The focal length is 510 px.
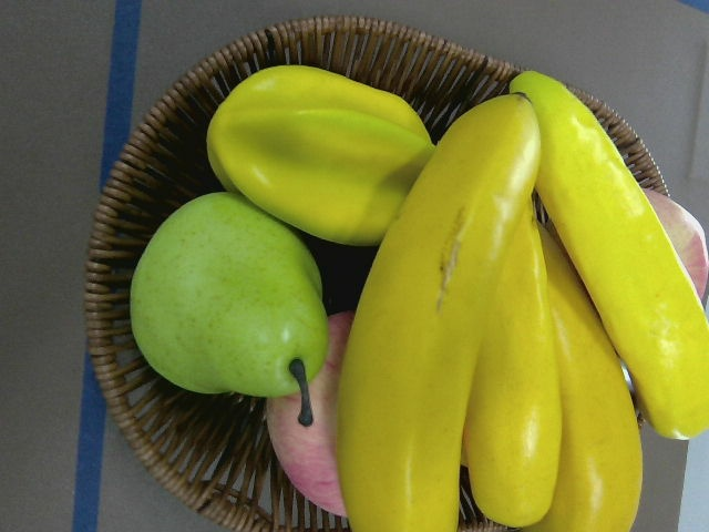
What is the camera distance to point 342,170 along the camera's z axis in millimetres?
193

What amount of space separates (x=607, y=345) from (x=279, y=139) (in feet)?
0.53

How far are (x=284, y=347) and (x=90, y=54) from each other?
0.508 feet

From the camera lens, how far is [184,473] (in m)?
0.20

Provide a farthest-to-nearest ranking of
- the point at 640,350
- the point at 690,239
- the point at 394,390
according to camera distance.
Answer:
the point at 690,239
the point at 640,350
the point at 394,390

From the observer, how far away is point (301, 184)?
0.618 ft

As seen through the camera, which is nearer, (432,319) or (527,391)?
(432,319)

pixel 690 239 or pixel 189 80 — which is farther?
pixel 690 239

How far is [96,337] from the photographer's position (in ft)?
0.61

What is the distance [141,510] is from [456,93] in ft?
0.81

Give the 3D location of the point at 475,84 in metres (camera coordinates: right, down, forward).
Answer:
(0.059, -0.087, 0.247)

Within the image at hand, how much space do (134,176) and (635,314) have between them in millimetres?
203

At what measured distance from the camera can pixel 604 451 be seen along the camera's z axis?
0.666 ft

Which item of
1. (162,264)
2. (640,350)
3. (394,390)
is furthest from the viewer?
(640,350)

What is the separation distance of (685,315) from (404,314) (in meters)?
0.12

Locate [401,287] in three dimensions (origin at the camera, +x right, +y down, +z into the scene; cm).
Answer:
(1.5, 0.7, 16.2)

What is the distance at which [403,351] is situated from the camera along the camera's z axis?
6.14 inches

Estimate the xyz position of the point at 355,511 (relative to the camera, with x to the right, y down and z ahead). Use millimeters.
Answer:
(0, 79, 162)

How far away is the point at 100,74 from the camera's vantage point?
8.57 inches

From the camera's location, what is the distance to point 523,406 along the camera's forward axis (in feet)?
0.61

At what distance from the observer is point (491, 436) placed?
18.7 cm

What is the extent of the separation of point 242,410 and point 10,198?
0.13m
